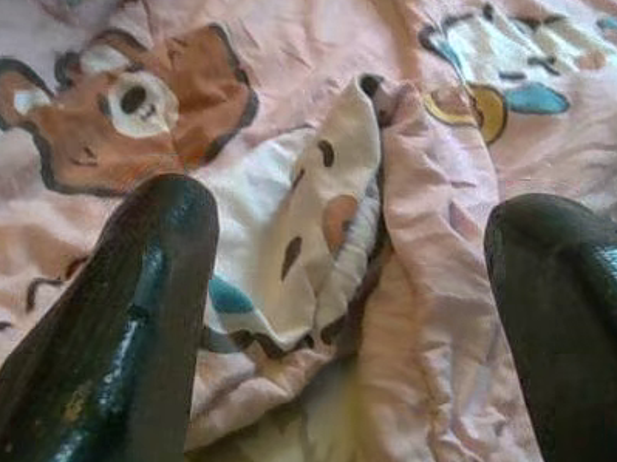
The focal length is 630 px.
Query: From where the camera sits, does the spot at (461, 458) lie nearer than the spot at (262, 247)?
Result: Yes.
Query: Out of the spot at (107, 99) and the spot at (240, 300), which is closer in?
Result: Measured from the camera, the closer of the spot at (107, 99) and the spot at (240, 300) is the spot at (240, 300).
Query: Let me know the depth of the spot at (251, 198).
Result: The spot at (251, 198) appears at a camera distance of 33.1 cm.
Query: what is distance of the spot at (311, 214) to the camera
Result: The spot at (311, 214) lies at roughly 30.6 cm from the camera.
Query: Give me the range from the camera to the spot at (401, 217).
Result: From where the picture was taken, the spot at (401, 217) is about 30.2 cm away.
